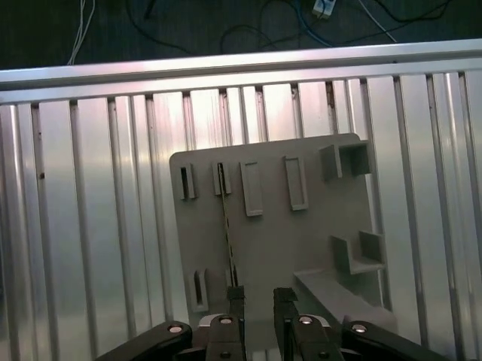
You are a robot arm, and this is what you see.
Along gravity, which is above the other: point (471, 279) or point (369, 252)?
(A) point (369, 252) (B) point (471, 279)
(A) point (369, 252)
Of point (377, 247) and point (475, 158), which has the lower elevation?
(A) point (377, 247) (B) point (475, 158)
(B) point (475, 158)
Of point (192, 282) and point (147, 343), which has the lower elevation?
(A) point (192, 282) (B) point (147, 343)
(A) point (192, 282)
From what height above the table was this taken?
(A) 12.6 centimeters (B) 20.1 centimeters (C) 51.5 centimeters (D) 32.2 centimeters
(D) 32.2 centimeters
